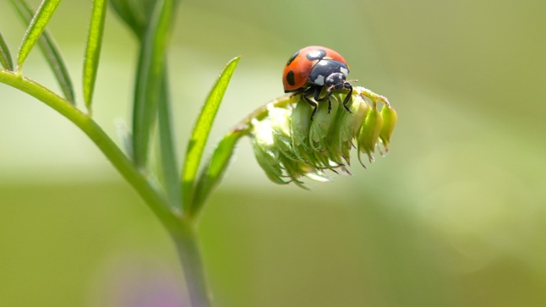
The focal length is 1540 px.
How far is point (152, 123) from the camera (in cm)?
14.7
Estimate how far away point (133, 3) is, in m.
0.153
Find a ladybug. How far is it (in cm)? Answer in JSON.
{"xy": [317, 74], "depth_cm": 15.3}
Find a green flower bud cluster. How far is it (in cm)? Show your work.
Pixel: (319, 135)
Endpoints: (254, 150), (396, 117)
Span in the image = sqrt((396 - 254)**2 + (150 - 117)**2) = 146 px
True span ~ 1.3 cm
Depth = focal length * true span / span in the image = 1540 * 1.3 / 146 = 13.7 cm
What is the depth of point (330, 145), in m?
0.132
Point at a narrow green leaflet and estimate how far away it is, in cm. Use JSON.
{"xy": [152, 69], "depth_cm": 14.7}
